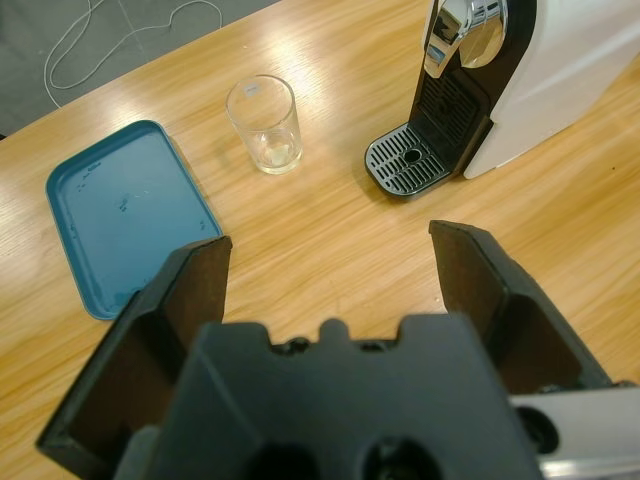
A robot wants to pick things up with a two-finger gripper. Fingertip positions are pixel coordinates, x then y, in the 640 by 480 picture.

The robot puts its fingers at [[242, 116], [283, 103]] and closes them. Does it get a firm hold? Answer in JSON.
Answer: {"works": false, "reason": "too_narrow"}

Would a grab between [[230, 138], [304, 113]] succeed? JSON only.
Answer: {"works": true}

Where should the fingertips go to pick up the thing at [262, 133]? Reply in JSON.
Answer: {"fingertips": [[226, 127], [301, 102]]}

